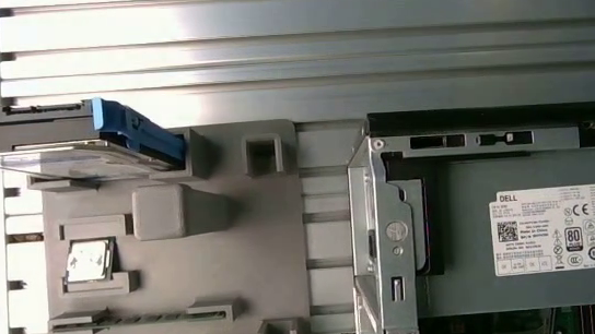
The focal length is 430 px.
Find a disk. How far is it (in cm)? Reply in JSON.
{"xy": [95, 145], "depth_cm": 22.8}
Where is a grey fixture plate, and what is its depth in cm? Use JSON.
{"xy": [236, 248], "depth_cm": 36.5}
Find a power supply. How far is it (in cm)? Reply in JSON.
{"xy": [532, 239], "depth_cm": 21.8}
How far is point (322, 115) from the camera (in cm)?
37.8
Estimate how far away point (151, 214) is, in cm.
22.7
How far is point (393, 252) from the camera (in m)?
0.20
